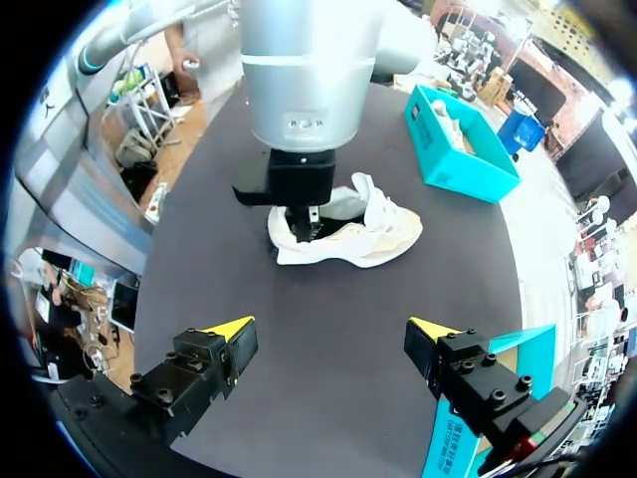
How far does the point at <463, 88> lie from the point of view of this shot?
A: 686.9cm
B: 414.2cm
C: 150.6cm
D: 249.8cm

D

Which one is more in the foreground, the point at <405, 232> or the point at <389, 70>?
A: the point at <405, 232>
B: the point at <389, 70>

A

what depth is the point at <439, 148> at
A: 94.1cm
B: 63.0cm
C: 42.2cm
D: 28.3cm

C

